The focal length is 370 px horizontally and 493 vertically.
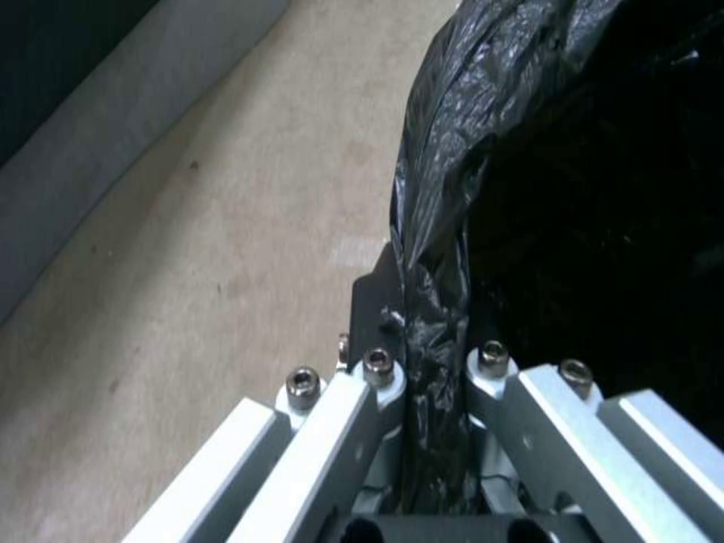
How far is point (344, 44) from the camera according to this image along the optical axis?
819 mm

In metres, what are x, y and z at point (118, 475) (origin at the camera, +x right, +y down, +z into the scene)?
(-0.298, 0.182, 0.454)

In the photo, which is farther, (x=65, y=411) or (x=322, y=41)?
(x=322, y=41)

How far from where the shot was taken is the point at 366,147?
65.5 cm

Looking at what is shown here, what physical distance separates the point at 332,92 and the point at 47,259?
562 mm

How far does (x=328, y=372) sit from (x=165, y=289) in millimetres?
294

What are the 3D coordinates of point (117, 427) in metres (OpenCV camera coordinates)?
(-0.319, 0.147, 0.483)

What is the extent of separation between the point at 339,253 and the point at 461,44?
434 mm

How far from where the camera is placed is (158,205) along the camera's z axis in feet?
2.19

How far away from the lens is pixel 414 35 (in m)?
0.80

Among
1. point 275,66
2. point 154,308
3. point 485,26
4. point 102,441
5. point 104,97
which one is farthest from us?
point 275,66

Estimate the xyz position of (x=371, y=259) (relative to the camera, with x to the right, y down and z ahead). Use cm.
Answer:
(1.5, -2.0, 54.1)

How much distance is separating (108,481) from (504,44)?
1.793 ft

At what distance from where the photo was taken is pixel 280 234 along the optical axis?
0.59 m

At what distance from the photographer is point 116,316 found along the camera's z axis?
1.866 ft

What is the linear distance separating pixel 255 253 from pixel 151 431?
23.1cm

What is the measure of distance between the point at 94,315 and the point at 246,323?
0.851 feet

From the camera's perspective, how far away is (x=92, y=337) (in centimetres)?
55.8

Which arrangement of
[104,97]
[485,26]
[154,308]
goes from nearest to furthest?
[485,26]
[154,308]
[104,97]

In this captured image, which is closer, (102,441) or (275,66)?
(102,441)

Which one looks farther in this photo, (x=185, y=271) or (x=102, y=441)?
(x=185, y=271)

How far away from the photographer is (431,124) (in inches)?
5.06

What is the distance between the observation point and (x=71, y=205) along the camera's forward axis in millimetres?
650
